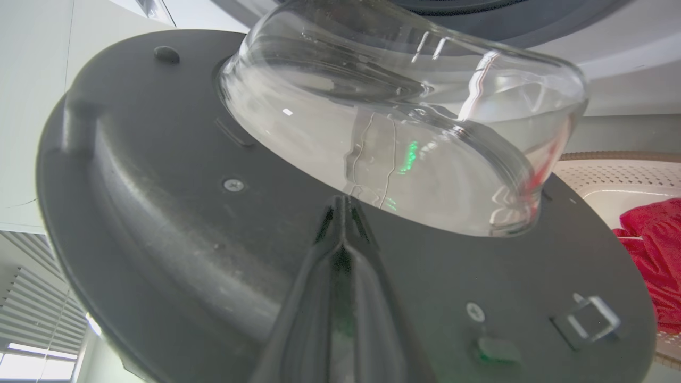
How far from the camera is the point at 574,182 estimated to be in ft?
1.537

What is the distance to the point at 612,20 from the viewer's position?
229 mm

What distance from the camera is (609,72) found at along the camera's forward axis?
29.2cm

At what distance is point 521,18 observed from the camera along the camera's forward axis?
0.279 m

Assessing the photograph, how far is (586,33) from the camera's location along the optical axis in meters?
0.256

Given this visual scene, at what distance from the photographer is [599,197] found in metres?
0.454

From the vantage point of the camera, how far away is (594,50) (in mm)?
275

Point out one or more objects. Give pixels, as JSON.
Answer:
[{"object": "glass bowl", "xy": [405, 122]}, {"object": "latch hook", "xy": [586, 318]}]

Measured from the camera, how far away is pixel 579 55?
0.288 m

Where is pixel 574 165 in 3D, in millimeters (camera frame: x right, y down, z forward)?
(388, -43, 421)

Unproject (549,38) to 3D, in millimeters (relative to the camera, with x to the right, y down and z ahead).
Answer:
(225, -162, 270)
